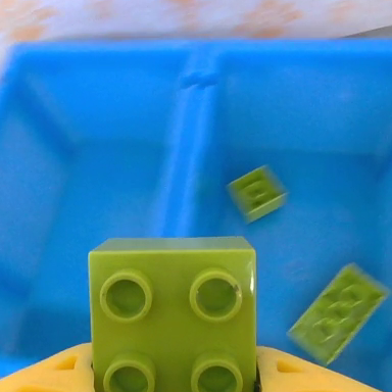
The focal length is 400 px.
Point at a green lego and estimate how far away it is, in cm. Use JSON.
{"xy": [173, 354], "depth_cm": 7.4}
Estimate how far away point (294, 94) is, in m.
0.29
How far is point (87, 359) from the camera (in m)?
0.08
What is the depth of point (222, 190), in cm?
32.3
